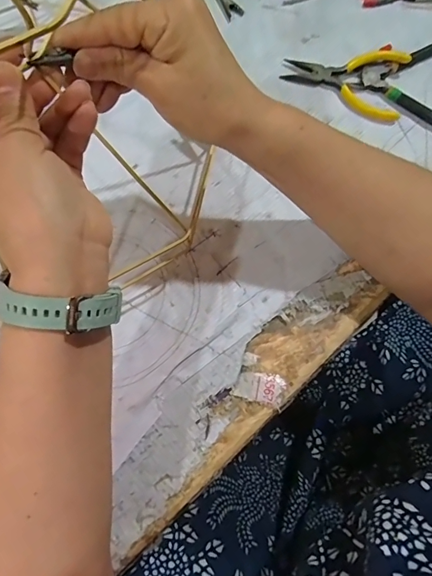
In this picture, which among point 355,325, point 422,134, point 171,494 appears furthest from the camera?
point 422,134

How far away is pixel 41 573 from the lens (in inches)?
8.17

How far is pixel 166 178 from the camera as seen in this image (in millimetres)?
378

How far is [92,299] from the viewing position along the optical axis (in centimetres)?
20.8

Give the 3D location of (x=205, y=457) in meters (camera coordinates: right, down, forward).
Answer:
(-0.008, 0.129, 0.308)

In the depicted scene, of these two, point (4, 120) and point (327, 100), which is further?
point (327, 100)

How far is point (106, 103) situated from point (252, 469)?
1.287ft

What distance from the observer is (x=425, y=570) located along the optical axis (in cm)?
21.6

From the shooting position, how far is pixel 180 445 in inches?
12.17

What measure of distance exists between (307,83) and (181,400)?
1.099ft

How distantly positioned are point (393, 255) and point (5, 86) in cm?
26.9

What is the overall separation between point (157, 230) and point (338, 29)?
301 mm

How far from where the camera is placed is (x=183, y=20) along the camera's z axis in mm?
212

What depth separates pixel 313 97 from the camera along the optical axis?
1.336 feet

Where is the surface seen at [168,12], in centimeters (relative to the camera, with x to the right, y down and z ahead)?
(-2.5, -14.6, 21.0)

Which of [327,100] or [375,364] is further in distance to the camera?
[375,364]

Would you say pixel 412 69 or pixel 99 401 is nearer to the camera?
pixel 99 401

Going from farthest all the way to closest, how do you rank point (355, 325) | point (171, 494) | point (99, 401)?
point (355, 325) > point (171, 494) > point (99, 401)

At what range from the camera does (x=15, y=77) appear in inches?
8.34

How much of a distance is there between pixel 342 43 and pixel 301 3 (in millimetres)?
66

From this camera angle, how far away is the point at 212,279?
0.345 metres

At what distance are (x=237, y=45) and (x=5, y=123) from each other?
1.020 feet

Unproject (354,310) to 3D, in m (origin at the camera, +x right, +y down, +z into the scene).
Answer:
(0.119, 0.019, 0.347)
